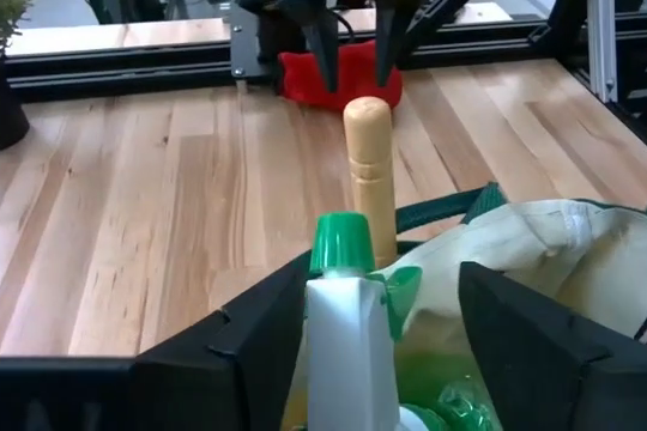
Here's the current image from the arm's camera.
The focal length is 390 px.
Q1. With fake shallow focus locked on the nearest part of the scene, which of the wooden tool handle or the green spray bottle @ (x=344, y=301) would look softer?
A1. the wooden tool handle

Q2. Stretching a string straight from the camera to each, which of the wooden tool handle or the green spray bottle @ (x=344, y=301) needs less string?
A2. the green spray bottle

